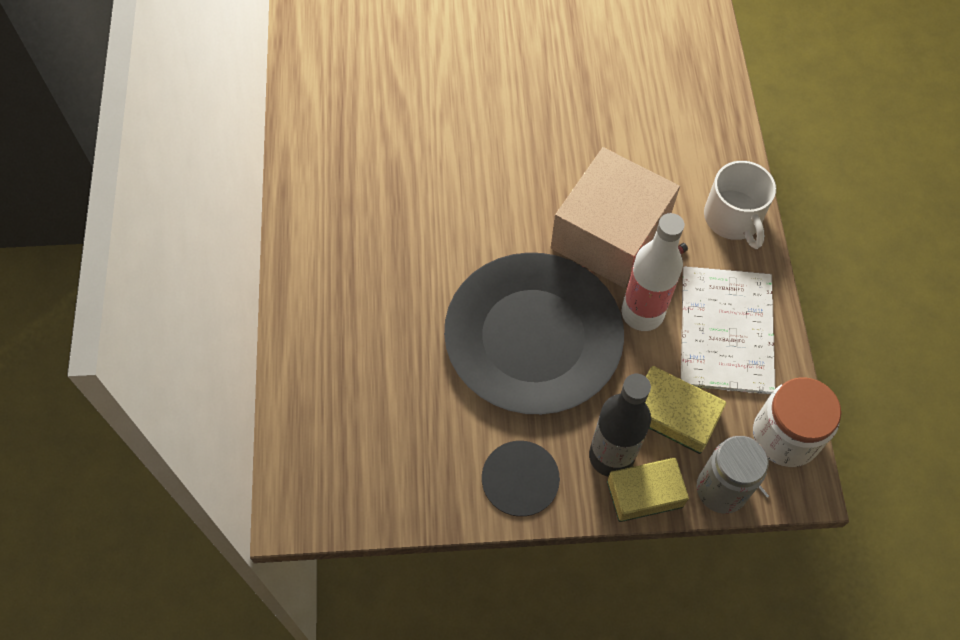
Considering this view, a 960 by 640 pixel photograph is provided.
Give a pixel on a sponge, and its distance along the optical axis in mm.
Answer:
(647, 489), 1299 mm

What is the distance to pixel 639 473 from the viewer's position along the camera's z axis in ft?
4.29

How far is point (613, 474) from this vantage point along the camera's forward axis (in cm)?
130.8

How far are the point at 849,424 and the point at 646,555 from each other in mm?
490

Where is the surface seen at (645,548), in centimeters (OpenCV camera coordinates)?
(30.6, 42.3, 193.3)

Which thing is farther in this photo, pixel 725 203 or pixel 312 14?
pixel 312 14

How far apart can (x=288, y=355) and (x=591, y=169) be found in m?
0.49

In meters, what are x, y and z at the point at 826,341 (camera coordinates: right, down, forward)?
(0.705, 0.044, 2.126)

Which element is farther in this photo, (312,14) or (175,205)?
(312,14)

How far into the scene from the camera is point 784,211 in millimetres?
2265

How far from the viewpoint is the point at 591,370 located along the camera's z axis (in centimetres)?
140.0

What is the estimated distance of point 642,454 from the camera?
1.36m

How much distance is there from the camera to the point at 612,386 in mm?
1402

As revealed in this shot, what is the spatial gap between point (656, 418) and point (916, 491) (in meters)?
0.90

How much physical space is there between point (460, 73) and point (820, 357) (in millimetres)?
976

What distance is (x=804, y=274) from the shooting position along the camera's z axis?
2.19 metres

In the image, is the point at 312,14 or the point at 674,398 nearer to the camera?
the point at 674,398

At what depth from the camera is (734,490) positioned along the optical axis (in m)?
1.24

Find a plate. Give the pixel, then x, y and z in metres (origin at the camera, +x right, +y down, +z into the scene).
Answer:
(534,333), at (0.075, 0.019, 1.432)
